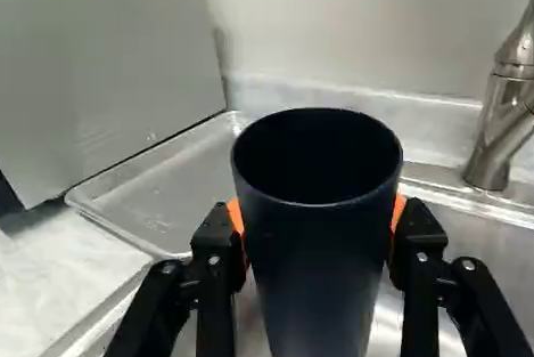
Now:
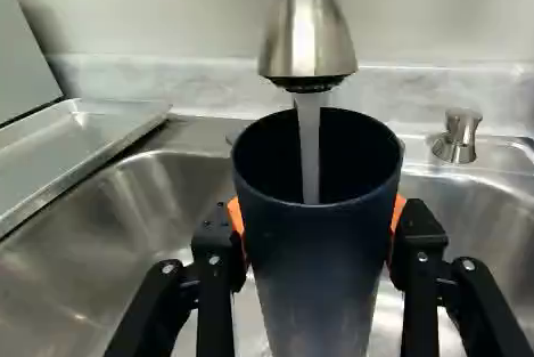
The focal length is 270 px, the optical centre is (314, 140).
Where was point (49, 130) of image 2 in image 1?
[217, 137]
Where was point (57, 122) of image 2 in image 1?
[221, 131]
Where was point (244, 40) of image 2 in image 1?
[408, 74]
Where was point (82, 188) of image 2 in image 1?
hidden
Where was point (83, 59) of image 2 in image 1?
[247, 77]
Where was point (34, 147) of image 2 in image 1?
[209, 152]
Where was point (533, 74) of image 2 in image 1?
out of view
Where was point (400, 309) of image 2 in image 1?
out of view
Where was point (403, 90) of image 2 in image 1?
out of view
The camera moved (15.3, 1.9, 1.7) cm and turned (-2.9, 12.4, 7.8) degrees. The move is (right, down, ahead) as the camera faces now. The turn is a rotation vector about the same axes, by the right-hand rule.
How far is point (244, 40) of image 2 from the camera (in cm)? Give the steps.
Same point in image 1: (408, 74)
Lens distortion: small
Without the rotation = (408, 74) rotated by (2.9, -12.4, -7.8) degrees = (337, 55)
Shift in x = 337 - 244 = 93 px
Pixels from centre = 337 - 314 = 23 px
Depth = (focal length * move right - pixels from centre * move ahead) / shift = (270 * 15.3 - 23 * 1.7) / 93 = (4131 - 39.1) / 93 = 4091.9 / 93 = 44.0 cm
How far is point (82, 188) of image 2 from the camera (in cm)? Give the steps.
Same point in image 1: hidden, so can't triangulate
Depth: about 31.9 cm
